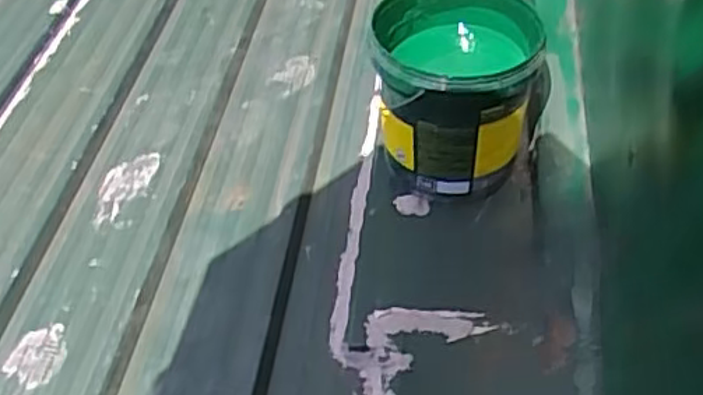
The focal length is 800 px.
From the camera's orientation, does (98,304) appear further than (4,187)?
No

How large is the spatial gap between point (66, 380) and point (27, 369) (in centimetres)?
7.8

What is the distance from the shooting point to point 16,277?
159.6 centimetres

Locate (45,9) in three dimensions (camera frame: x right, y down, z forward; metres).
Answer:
(-0.857, -0.533, 2.343)

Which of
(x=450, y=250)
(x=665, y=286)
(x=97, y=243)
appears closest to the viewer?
(x=665, y=286)

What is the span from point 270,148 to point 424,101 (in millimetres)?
517

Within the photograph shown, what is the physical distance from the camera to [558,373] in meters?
1.26

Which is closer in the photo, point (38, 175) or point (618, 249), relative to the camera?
point (618, 249)

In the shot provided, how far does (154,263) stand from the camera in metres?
1.59

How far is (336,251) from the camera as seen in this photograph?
1571mm

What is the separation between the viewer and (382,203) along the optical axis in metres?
1.58

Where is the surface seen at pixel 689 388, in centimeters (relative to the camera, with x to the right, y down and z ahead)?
(51.4, 29.2, 117.7)

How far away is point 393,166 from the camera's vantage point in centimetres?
160.5

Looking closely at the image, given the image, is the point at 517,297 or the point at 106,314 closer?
the point at 517,297

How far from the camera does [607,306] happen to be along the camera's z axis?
129.7 cm

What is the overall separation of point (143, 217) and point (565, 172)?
870 mm

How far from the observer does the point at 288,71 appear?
202.3 cm

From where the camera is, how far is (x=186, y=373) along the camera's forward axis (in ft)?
4.66

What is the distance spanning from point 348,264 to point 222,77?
2.226 ft

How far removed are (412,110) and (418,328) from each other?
1.255 ft

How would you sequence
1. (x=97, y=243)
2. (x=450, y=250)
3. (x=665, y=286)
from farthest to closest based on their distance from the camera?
1. (x=97, y=243)
2. (x=450, y=250)
3. (x=665, y=286)

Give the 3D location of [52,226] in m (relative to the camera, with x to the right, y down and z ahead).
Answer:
(-0.603, 0.059, 1.695)

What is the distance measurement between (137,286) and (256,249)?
0.751 ft
